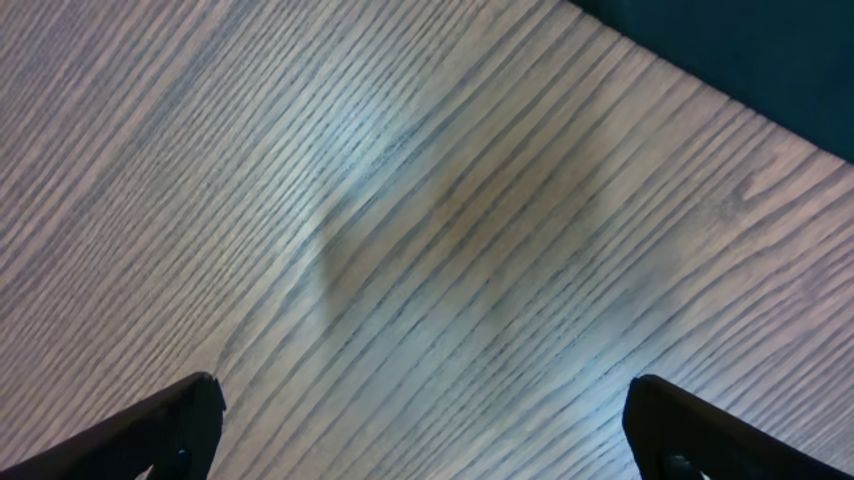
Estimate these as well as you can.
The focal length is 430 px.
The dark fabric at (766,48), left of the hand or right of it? right
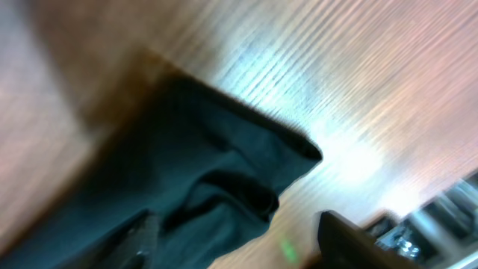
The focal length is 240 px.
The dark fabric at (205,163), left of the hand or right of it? left
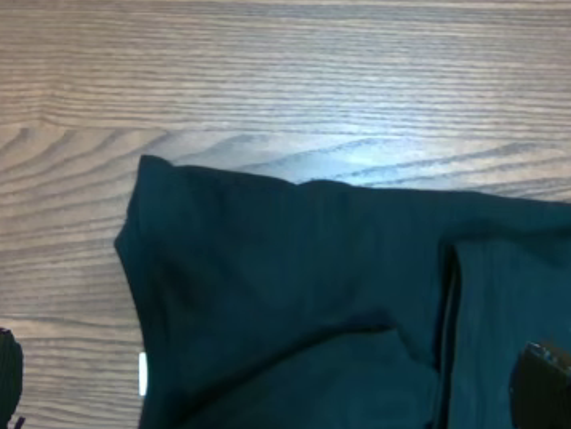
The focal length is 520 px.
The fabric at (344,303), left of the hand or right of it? right
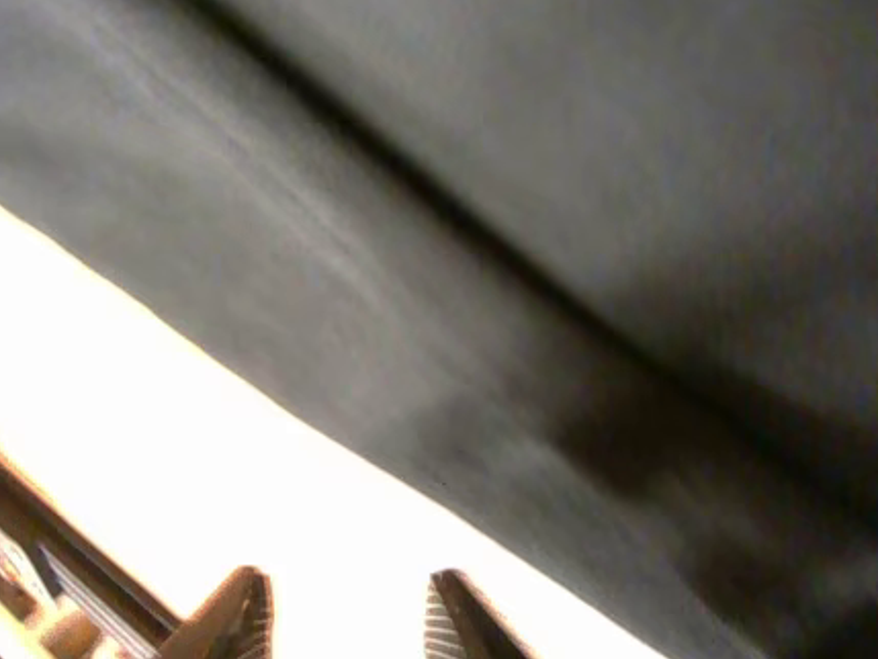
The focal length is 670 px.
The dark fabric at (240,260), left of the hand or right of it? left
